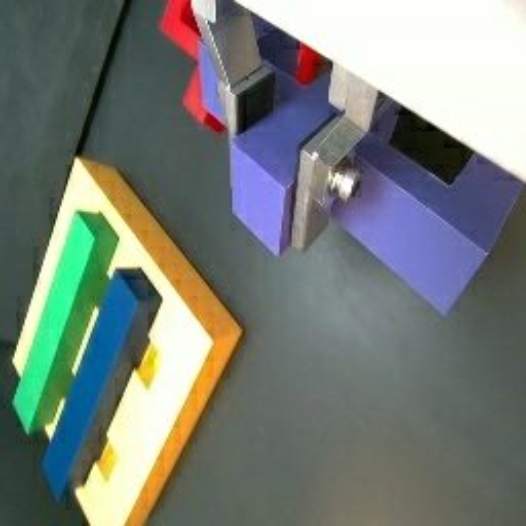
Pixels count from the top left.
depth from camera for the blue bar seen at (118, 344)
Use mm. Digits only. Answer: 285
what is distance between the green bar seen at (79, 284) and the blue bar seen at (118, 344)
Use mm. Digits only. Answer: 69
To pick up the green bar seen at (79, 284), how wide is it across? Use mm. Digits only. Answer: 44
